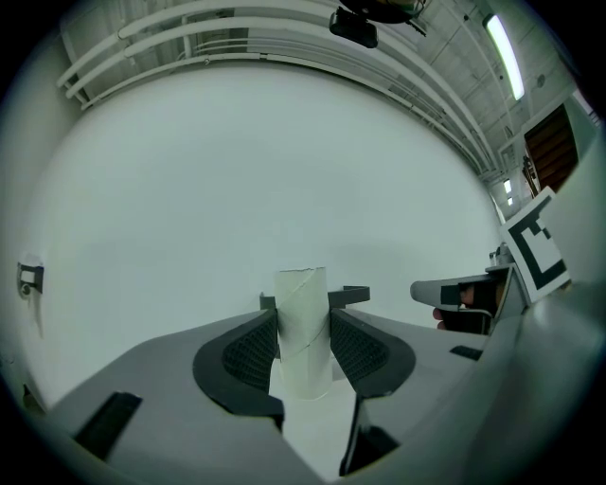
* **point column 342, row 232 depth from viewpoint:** 31.6 cm
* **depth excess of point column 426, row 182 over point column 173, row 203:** 21.7 cm
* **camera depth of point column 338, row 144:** 39.0 cm
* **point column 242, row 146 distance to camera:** 32.3 cm
